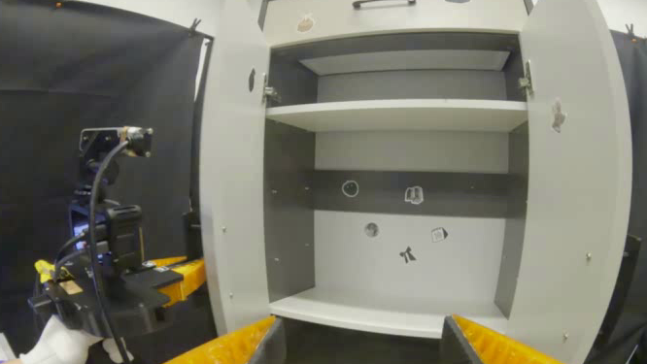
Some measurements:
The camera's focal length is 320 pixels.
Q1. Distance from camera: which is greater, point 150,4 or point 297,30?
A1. point 150,4

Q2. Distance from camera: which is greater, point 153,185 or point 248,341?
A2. point 153,185

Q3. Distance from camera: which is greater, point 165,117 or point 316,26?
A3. point 165,117

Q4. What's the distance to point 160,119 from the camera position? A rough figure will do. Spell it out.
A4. one hundred thirteen centimetres

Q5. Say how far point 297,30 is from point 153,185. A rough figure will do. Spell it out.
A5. eighty-eight centimetres

